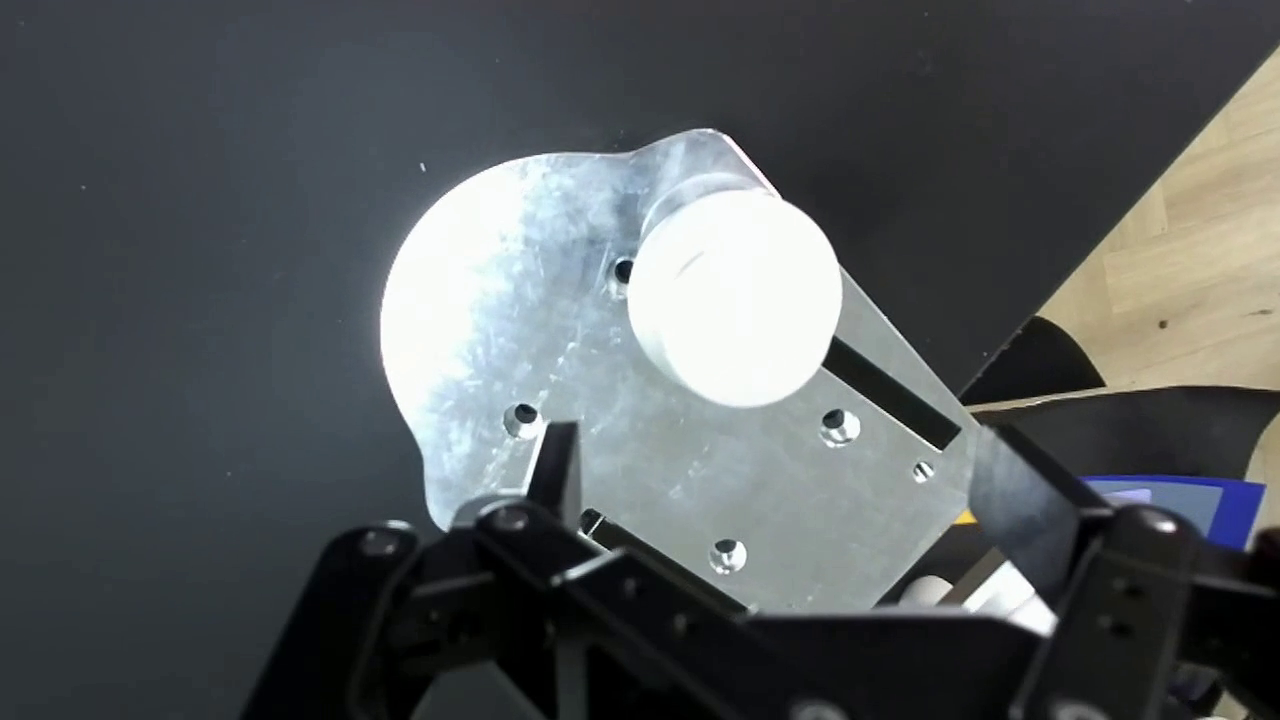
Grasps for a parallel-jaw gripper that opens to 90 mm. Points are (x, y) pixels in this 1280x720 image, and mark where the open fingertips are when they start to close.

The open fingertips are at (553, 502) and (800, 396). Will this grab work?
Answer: No

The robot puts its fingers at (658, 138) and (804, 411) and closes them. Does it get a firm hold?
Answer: Yes

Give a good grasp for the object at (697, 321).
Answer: [[594, 342], [865, 221]]

